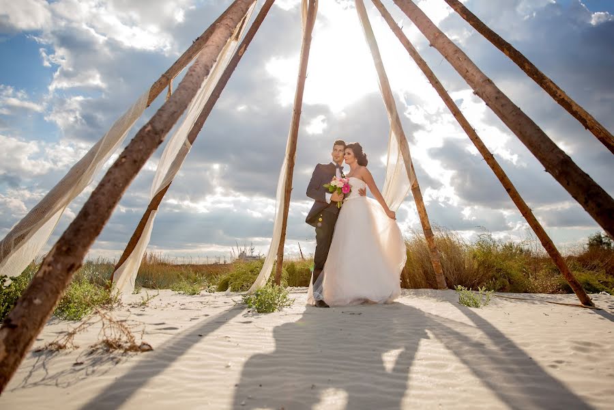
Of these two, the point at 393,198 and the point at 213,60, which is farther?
the point at 393,198

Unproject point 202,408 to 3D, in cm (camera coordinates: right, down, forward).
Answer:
(-56, 108, 183)

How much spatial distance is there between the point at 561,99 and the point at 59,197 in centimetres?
558

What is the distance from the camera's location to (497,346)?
2.89 metres

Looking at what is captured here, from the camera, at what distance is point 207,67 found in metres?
2.67

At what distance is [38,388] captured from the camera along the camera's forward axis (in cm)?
203

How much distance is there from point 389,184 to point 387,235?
3.70 feet

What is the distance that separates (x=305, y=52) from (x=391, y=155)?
2.44 meters

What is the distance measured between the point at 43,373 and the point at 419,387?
242cm

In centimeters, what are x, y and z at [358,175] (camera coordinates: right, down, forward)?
(84, -47, 557)

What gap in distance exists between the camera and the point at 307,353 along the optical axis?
8.91 feet

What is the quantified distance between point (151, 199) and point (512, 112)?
368cm

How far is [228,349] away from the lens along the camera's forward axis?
2.81 meters

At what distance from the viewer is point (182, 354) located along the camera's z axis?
104 inches

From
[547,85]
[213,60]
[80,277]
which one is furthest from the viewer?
[80,277]

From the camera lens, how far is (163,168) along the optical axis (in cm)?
402

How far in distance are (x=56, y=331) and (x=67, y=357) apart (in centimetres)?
106

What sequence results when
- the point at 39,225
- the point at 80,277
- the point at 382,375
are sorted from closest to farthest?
the point at 382,375 → the point at 39,225 → the point at 80,277

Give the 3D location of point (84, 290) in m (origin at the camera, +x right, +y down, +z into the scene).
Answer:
(-2.92, 1.12, 4.49)

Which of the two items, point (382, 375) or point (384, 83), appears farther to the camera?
point (384, 83)

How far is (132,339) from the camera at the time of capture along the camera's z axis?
2.65m

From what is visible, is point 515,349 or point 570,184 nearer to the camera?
point 570,184

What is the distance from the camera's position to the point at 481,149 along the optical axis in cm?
516
